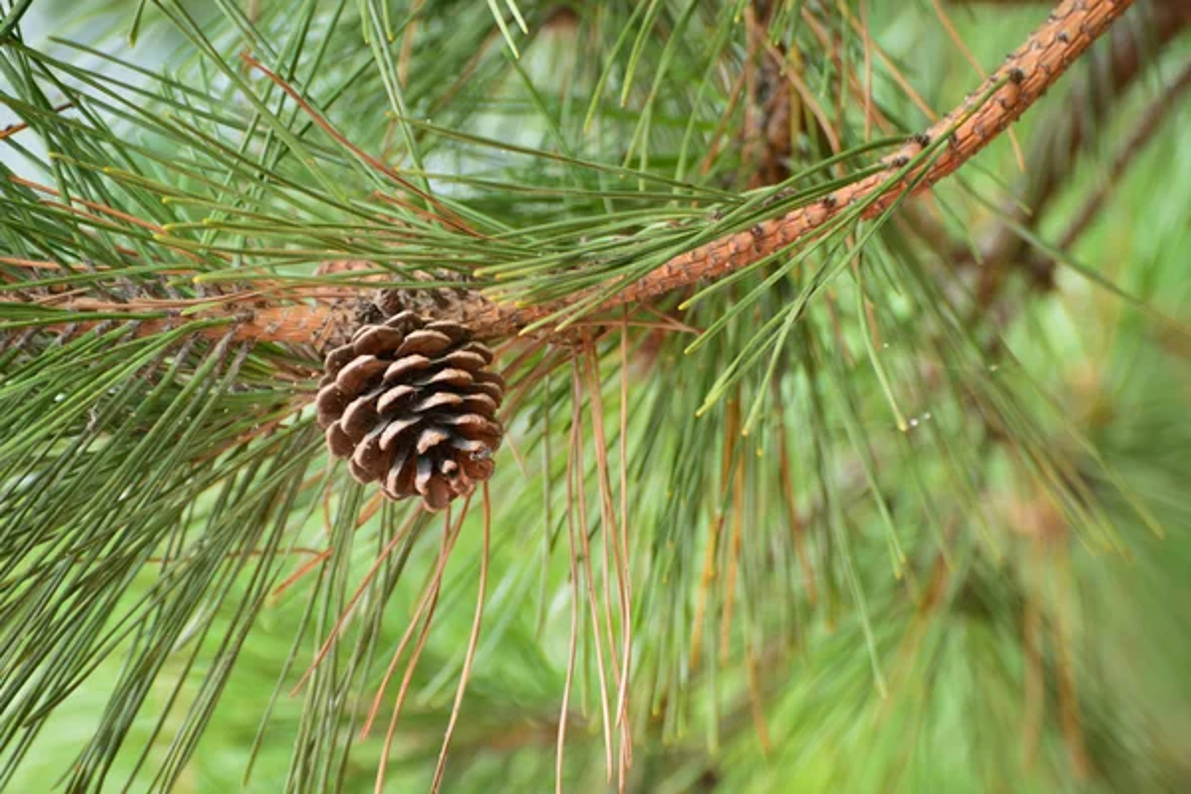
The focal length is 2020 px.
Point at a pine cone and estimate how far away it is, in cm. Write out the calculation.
Location: (413, 407)
Opposite edges: (354, 334), (475, 485)
Size in the image = sqrt((475 - 354)^2 + (485 - 334)^2) = 193 px
True size: about 5.0 cm
Depth = focal length * true size / size in the image = 2020 * 5.0 / 193 = 52.3 cm
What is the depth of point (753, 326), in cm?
64.9
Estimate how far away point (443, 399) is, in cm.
51.4
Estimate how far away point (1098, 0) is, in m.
0.523
